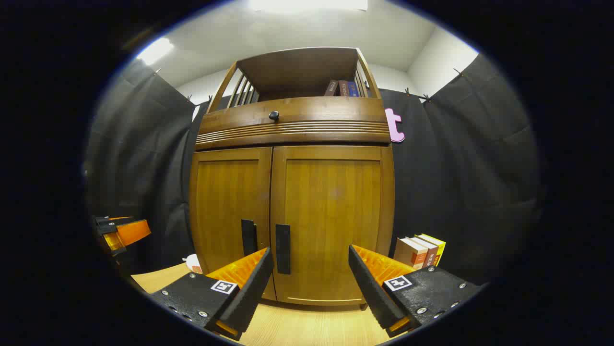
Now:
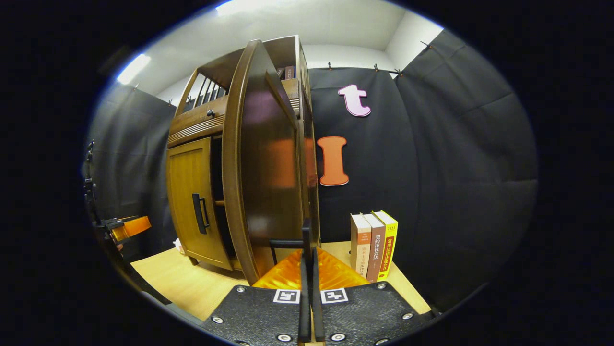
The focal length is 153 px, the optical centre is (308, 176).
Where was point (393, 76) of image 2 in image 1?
[422, 101]
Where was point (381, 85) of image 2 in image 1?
[413, 110]
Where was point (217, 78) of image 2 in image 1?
[254, 78]
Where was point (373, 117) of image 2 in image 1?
[406, 144]
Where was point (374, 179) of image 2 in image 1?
[405, 203]
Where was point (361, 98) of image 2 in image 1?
[397, 123]
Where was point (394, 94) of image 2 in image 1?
[424, 121]
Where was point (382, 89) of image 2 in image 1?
[414, 114]
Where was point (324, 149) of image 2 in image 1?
hidden
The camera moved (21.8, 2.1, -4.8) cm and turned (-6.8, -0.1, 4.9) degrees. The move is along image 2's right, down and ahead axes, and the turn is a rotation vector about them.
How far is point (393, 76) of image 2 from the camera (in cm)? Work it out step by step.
Match in image 1: (422, 101)
Lens distortion: too large to triangulate
Depth by eye ~ 84.8 cm
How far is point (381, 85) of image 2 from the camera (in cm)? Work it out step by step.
Match in image 1: (413, 110)
Lens distortion: too large to triangulate
Depth by eye ~ 84.6 cm
